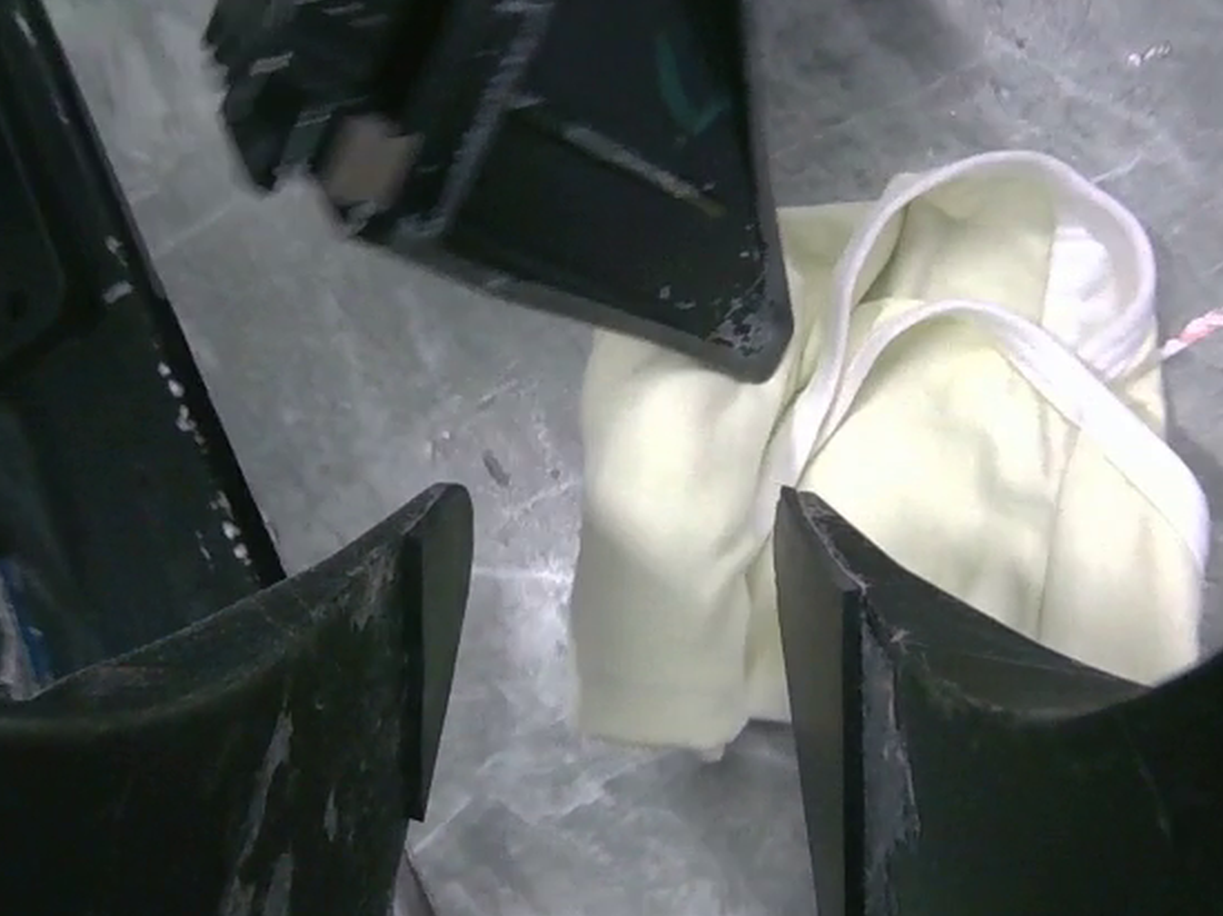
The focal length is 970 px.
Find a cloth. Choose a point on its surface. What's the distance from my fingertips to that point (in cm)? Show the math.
Where the fingertips would meet: at (624, 513), depth ≈ 14.9 cm
Cloth: at (955, 407), depth ≈ 17.3 cm
Forward = object depth − fingertip depth = 17.3 − 14.9 = 2.4 cm
Right of the fingertips ≈ 5.8 cm
Down from the fingertips ≈ -1.6 cm
Distance = √(forward² + right² + down²) = √(2.4² + 5.8² + (-1.6)²) = 6.5 cm
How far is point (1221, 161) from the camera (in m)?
0.17
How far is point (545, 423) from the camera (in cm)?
20.3
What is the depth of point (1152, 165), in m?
0.18
